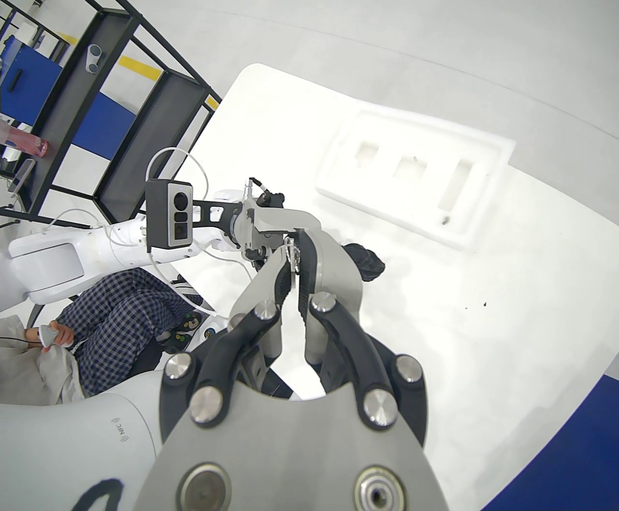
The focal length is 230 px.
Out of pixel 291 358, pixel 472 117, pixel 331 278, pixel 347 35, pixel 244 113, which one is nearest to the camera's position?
pixel 331 278

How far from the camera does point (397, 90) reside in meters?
1.069

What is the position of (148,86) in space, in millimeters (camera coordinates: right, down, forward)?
(-1122, -1157, 1610)

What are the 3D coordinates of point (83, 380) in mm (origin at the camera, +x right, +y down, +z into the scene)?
(-728, 453, 712)

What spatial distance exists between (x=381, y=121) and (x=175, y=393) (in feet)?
1.724

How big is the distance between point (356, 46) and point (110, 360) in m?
1.767

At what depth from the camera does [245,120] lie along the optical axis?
60.0 centimetres

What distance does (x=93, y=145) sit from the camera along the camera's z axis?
1450mm

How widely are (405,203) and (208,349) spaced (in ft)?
1.402

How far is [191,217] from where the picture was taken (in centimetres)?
24.8

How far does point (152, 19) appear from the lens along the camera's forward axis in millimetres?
1841

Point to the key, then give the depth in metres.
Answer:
(290, 251), 0.127 metres

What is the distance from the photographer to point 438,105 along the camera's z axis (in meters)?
1.000

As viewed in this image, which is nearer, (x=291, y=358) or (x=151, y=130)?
(x=291, y=358)

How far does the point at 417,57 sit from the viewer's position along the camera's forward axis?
3.455ft

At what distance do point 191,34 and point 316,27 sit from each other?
3.360 feet

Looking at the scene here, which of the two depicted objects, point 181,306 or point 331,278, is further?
point 181,306

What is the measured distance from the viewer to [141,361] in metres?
0.802
